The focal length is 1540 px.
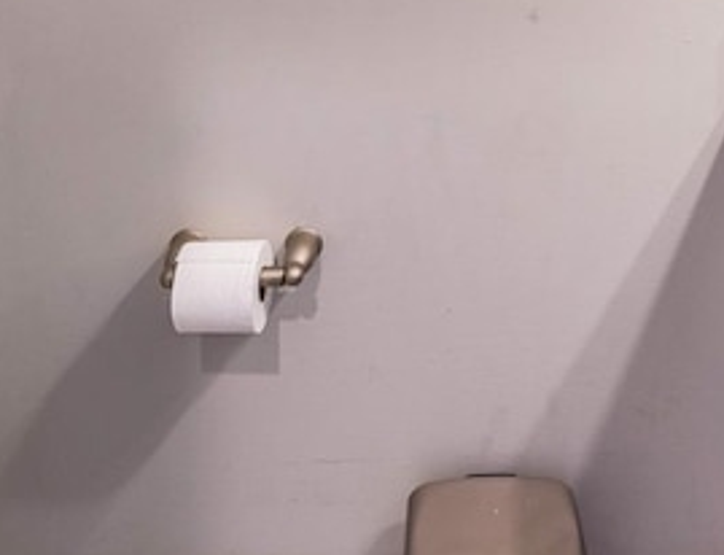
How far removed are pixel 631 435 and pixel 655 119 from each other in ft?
1.34

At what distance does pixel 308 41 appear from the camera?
1.80 m

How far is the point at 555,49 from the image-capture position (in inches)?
69.9

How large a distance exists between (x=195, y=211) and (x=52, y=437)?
1.15ft

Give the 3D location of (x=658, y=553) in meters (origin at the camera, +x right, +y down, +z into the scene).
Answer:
(0.38, 0.36, 2.00)

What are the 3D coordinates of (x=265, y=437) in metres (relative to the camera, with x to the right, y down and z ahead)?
(-0.12, 0.20, 1.97)

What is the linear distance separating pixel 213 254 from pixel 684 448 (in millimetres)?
650

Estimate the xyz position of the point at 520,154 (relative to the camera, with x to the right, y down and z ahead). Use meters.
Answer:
(0.19, -0.15, 1.83)

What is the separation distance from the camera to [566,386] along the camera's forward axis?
75.6 inches

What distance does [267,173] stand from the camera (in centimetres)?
185

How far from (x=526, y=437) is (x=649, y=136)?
41 cm

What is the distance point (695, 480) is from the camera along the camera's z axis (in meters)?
1.96

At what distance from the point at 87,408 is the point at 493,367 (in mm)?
508

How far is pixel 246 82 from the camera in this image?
1.82m

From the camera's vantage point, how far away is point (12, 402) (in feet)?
6.46

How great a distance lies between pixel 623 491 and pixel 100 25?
2.84 ft

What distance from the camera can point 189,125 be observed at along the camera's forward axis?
1839mm

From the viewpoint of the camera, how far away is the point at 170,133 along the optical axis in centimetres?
184
